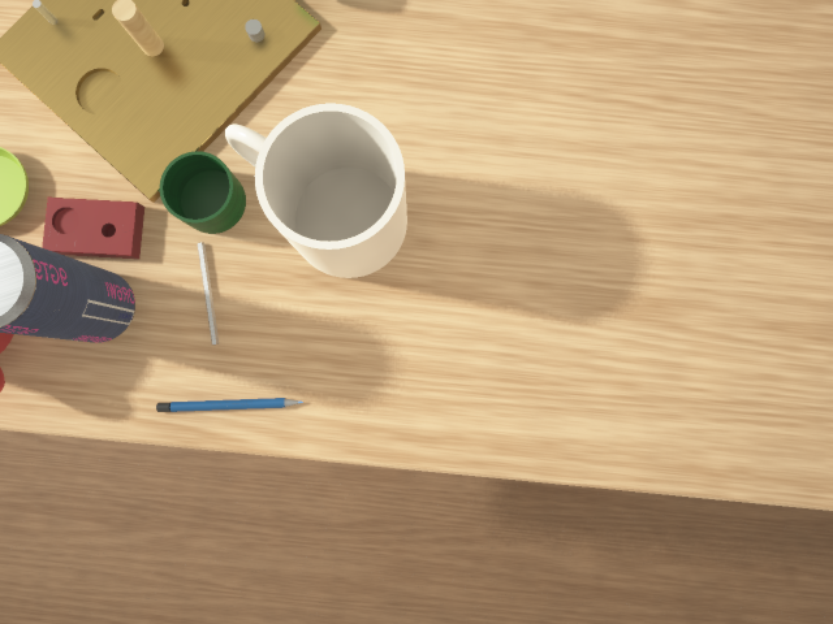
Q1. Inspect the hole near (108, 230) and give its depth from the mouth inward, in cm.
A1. 1.0

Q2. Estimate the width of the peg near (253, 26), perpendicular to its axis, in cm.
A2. 1.2

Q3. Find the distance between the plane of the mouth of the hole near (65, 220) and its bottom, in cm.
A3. 0.4

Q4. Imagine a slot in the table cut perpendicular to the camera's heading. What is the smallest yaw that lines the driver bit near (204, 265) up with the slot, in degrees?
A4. 80

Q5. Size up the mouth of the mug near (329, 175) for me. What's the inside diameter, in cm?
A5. 7.7

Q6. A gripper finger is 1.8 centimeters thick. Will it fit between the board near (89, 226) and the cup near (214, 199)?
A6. yes

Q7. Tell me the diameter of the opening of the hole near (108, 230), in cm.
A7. 1.0

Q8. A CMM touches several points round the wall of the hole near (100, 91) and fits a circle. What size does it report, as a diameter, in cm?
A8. 3.6

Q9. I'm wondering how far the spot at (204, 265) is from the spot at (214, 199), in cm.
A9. 5.0

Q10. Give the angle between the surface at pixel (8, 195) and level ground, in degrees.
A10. 0

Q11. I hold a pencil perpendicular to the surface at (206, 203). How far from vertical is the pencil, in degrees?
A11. 0

